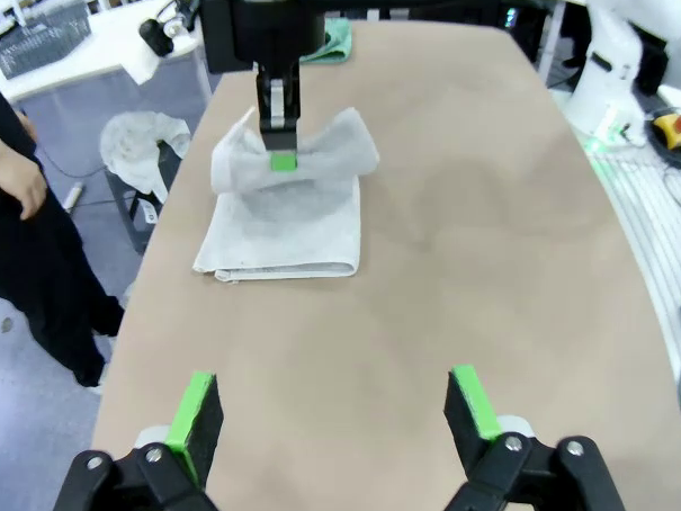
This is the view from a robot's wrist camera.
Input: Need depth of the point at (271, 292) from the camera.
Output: Approx. 16.0 inches.
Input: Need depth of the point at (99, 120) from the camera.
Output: Approx. 88.8 inches.
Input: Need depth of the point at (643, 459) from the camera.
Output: Approx. 10.9 inches.
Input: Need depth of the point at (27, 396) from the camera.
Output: Approx. 46.8 inches.
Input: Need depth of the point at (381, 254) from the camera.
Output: Approx. 17.0 inches.
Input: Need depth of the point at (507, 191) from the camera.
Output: Approx. 19.0 inches.
